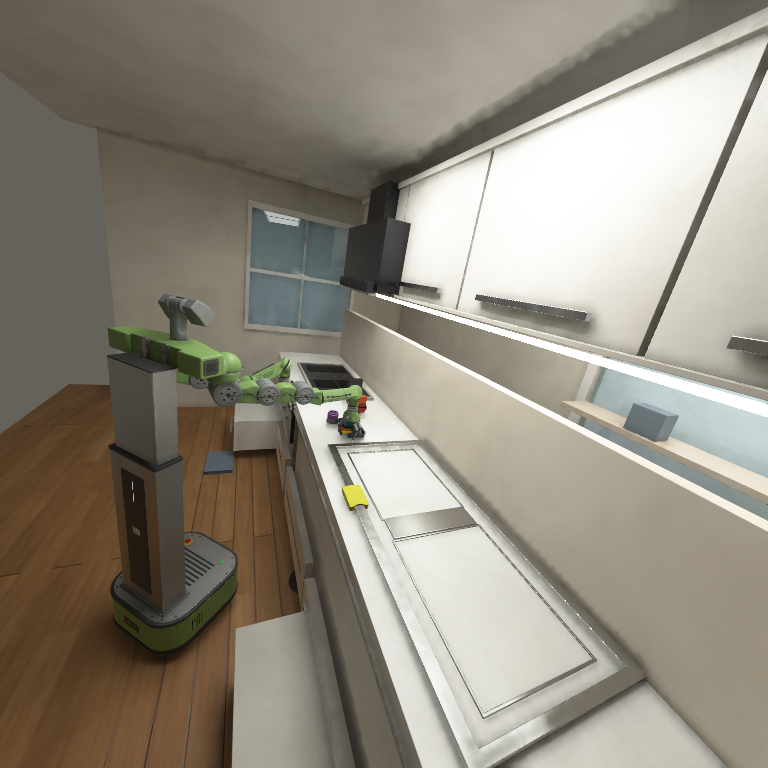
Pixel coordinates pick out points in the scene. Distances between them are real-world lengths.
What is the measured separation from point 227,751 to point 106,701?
55.1cm

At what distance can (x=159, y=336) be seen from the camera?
1.269m

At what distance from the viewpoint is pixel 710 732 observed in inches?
28.78

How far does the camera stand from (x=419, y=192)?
216.6cm

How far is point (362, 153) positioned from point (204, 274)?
7.041 feet

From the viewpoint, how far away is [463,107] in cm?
153.0

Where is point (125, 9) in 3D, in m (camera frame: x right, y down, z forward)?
(-1.030, -1.492, 1.269)

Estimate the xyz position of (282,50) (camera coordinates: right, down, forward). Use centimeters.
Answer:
(-43.0, -141.2, 134.9)

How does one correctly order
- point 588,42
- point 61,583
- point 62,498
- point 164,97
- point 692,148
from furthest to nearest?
point 62,498
point 164,97
point 61,583
point 588,42
point 692,148

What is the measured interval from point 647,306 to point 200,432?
144.85 inches

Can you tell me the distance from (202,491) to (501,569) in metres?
2.334

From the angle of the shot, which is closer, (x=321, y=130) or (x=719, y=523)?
(x=719, y=523)

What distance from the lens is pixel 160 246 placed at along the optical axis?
3201 mm

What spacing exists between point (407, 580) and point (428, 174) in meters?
2.214

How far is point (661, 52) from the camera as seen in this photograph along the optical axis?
1034mm

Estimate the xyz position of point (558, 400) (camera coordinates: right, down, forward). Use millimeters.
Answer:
(1197, 113, 2184)

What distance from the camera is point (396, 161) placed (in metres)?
2.359

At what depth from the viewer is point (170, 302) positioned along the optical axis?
1216 millimetres

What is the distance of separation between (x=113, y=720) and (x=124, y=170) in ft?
12.810

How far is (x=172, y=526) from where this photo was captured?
133.2cm

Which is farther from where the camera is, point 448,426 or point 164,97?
point 164,97

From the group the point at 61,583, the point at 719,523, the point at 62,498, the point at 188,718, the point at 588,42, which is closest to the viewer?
the point at 719,523

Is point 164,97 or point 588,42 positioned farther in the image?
point 164,97
